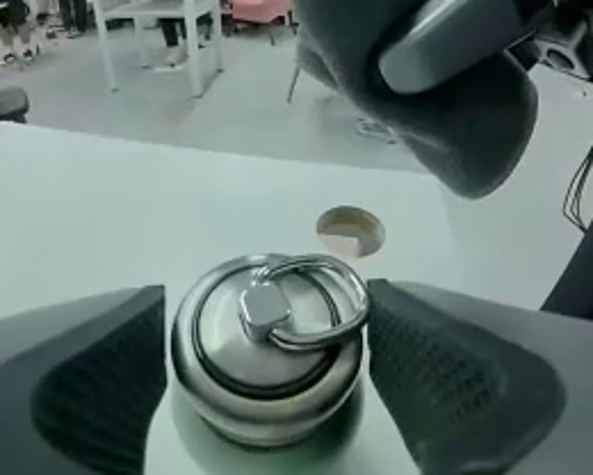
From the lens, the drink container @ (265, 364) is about 0.093 meters away.
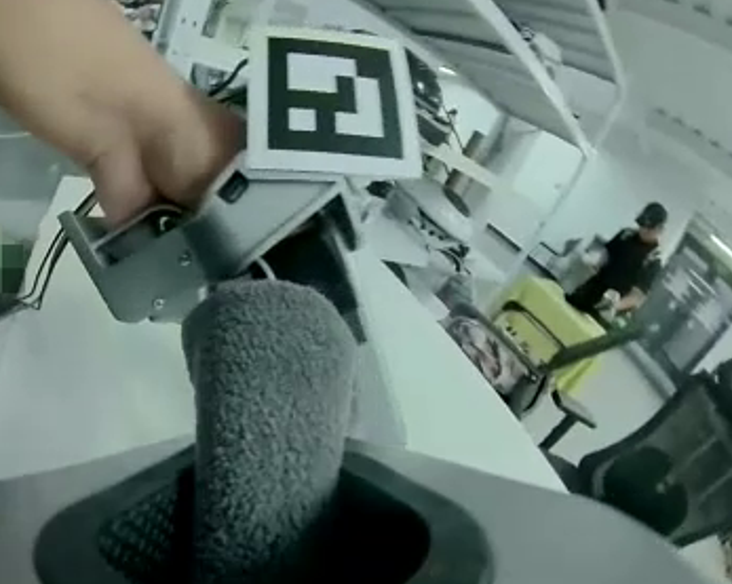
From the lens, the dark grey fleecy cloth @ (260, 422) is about 0.066 meters away.
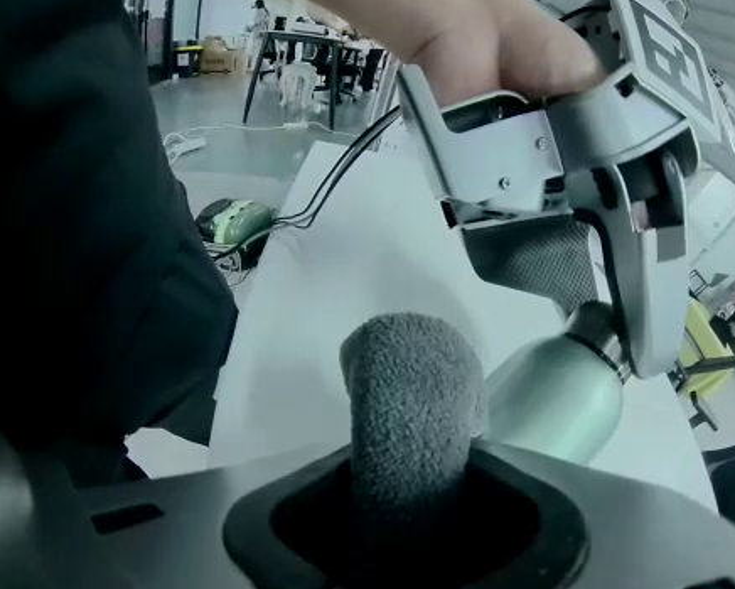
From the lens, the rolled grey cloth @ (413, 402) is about 0.065 meters away.
